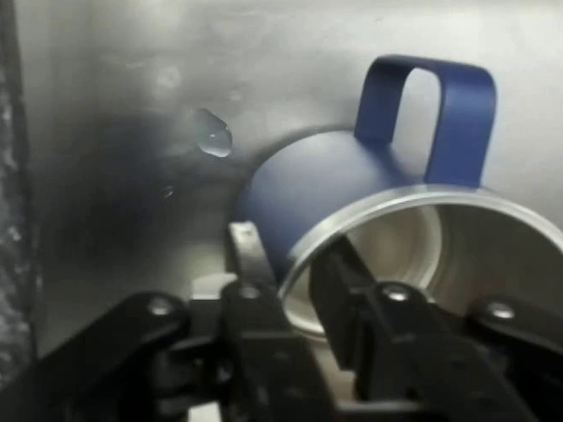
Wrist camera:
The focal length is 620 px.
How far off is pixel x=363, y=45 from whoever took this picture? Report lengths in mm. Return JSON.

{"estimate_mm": 237}

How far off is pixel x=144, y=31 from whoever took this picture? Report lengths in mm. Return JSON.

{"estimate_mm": 220}

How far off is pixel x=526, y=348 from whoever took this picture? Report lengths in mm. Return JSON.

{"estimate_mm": 122}

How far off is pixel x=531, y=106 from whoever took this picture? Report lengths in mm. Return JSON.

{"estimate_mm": 254}

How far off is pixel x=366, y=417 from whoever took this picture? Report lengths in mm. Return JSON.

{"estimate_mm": 97}

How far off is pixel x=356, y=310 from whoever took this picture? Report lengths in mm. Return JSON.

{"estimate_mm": 141}

